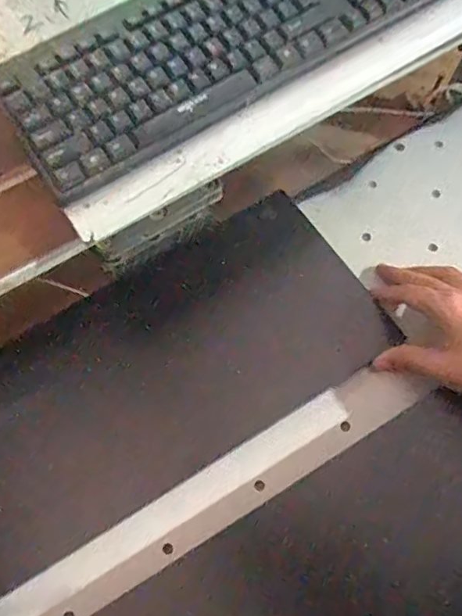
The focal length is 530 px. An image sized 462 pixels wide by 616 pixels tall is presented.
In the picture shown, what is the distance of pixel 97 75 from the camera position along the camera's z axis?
1.426 feet

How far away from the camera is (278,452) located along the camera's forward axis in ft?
1.659

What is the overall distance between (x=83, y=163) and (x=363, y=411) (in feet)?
1.114

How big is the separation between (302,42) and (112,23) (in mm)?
166

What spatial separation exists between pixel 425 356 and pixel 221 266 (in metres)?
0.224

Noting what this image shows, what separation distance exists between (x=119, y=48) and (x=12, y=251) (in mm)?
198

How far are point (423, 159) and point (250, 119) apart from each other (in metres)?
0.274

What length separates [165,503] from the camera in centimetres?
48.0

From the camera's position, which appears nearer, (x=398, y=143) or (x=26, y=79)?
(x=26, y=79)

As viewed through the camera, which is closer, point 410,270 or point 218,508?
point 218,508

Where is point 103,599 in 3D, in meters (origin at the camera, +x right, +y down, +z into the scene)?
(-0.110, 0.251, 0.442)

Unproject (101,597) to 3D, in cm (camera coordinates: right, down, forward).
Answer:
(-11.2, 24.9, 44.2)

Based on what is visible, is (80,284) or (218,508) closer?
(218,508)

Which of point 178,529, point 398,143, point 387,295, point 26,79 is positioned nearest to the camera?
point 26,79

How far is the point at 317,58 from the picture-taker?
469 millimetres

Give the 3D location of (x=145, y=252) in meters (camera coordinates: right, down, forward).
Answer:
(-0.096, -0.062, 0.580)

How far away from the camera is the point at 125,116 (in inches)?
16.88

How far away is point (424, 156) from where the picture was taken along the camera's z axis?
25.07 inches

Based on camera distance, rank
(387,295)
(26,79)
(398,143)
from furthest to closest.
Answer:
(398,143) > (387,295) > (26,79)

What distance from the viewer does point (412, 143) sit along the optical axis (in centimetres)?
63.5

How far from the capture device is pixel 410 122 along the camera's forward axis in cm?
151.0

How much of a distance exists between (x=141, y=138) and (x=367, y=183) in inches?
11.72

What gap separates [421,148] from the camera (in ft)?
2.095
